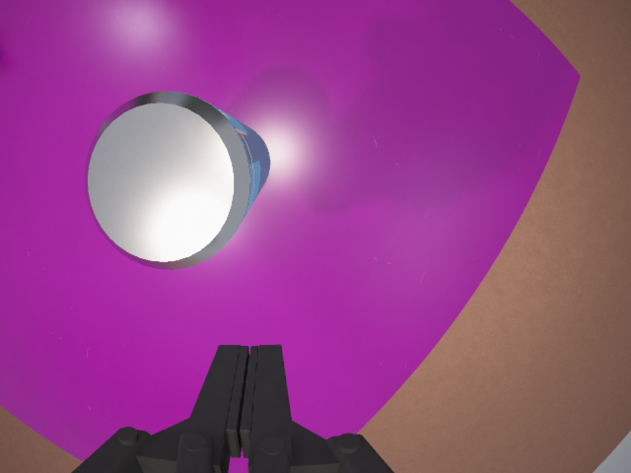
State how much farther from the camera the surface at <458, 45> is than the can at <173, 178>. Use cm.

12.0

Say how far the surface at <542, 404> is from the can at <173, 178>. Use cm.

229.7

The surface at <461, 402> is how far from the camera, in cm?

140.8

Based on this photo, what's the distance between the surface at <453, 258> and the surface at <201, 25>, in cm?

25.1

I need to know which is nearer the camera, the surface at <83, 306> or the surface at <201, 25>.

surface at <201, 25>

